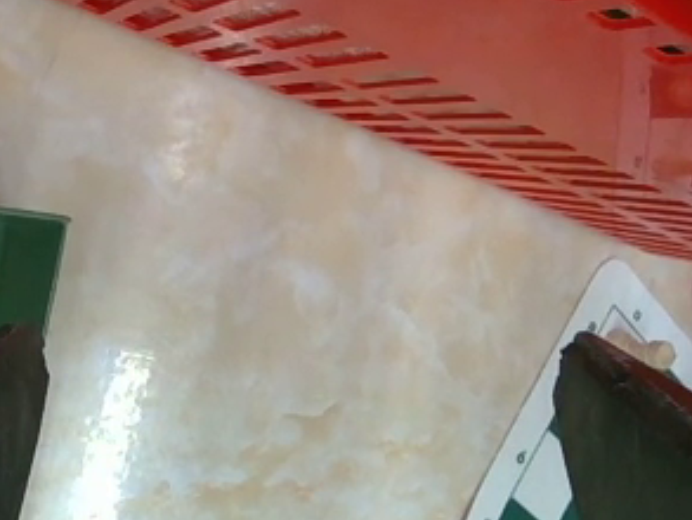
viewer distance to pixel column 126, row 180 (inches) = 12.8
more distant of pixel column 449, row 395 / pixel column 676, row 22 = pixel column 449, row 395
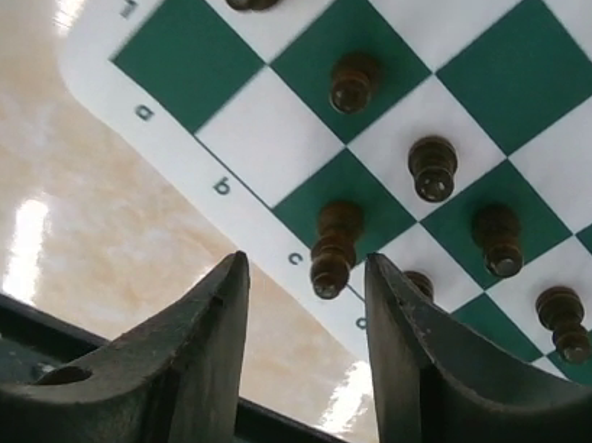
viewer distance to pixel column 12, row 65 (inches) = 7.8
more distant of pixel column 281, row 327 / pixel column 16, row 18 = pixel column 281, row 327
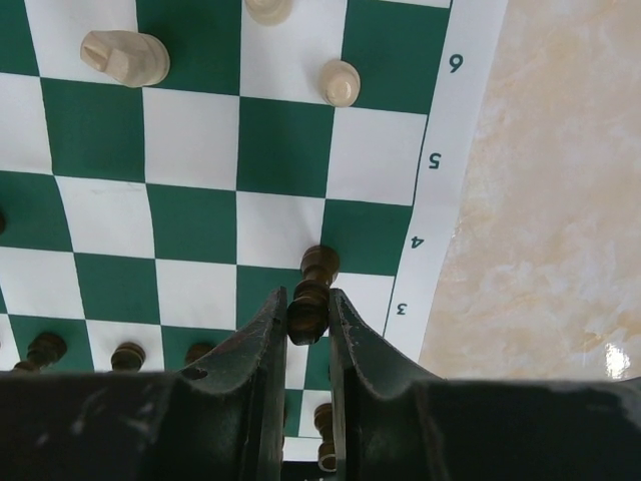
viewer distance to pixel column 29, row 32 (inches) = 5.5
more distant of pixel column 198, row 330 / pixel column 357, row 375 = pixel column 198, row 330
